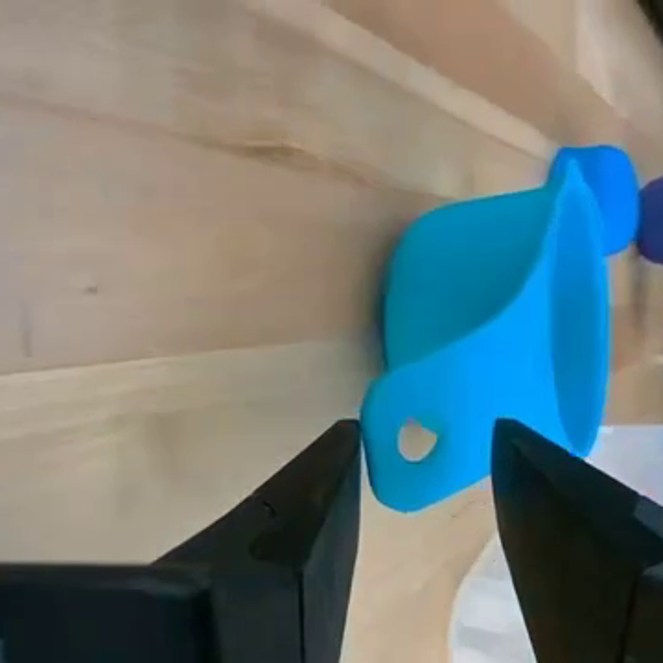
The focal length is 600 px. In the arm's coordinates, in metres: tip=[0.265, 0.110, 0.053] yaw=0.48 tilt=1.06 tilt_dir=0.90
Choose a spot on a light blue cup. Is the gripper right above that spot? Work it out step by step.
Light blue cup: pixel (496, 297)
Going straight down, the gripper lands at: (223, 424)
Offset right in the image: about 0.047 m
Offset up in the image: about 0.031 m
Image right, in the arm's axes = (cos(yaw), sin(yaw)) = (cos(0.48), sin(0.48)) = (0.887, 0.462)
Image up, in the arm's axes = (-sin(yaw), cos(yaw)) = (-0.462, 0.887)
Move = offset right * image right + offset up * image up = 0.047 * (0.887, 0.462) + 0.031 * (-0.462, 0.887) = (0.027, 0.049) m
New position = tip + move = (0.265, 0.110) + (0.027, 0.049) = (0.292, 0.159) m
Length of the move = sqrt(0.027^2 + 0.049^2) = 0.056 m
Lined up (within 0.02 m)? 0.056 >= 0.02, so no
